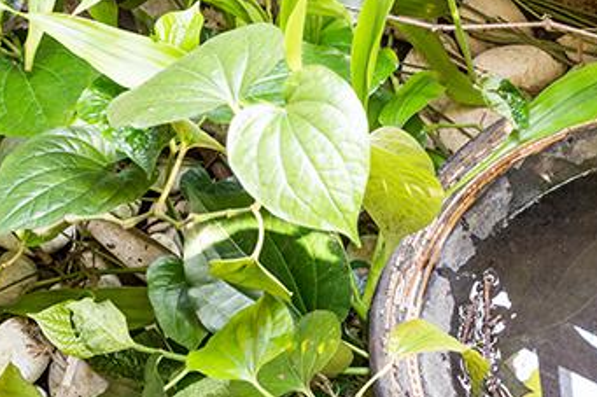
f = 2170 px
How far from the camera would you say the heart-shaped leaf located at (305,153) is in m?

1.39m

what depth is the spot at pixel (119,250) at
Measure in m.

1.94m

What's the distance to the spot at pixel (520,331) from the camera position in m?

1.82m

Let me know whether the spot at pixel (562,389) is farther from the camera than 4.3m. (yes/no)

No

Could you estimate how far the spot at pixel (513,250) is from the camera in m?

1.85m

